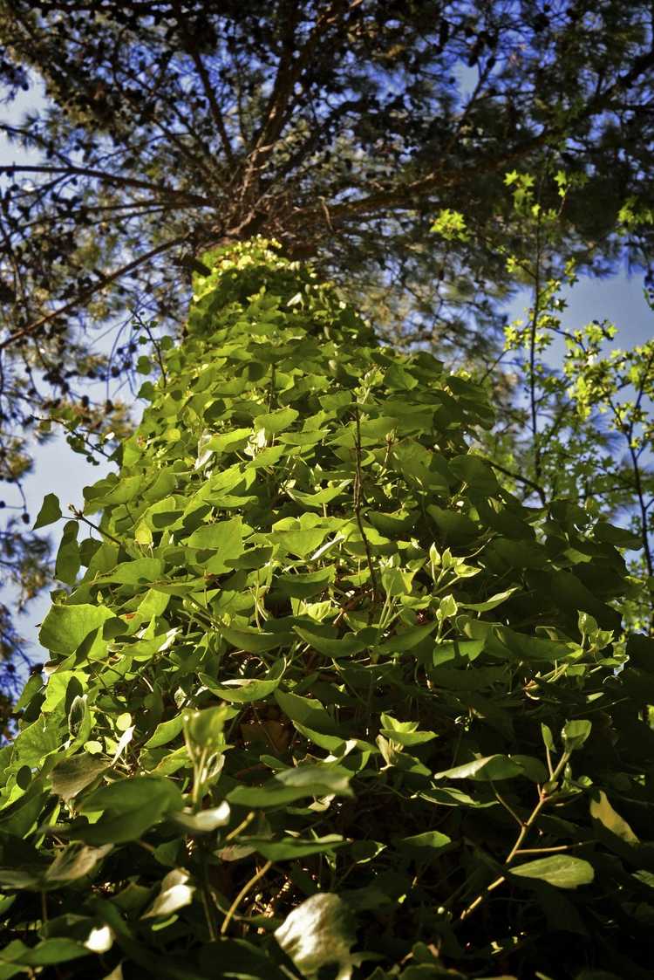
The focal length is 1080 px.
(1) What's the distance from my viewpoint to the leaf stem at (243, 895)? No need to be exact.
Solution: 79cm
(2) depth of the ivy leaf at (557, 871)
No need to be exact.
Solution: 81cm
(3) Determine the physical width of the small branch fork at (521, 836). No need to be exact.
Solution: 7cm
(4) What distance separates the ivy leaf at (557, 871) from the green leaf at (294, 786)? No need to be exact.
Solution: 26cm
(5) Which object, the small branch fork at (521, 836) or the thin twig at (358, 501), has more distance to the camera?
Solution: the thin twig
